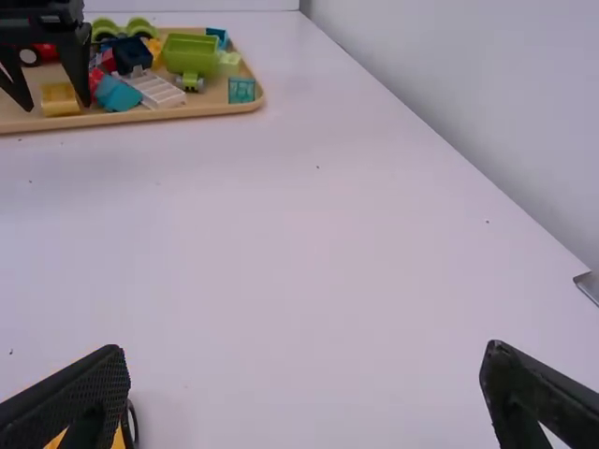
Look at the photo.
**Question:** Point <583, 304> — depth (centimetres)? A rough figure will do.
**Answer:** 29

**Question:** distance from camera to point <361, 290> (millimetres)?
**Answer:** 280

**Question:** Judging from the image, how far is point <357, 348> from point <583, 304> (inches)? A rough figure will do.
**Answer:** 8

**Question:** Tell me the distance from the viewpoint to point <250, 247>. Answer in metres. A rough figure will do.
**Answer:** 0.30

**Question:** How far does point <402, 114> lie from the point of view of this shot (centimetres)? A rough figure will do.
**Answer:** 49

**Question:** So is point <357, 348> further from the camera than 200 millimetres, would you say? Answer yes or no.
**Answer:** Yes.

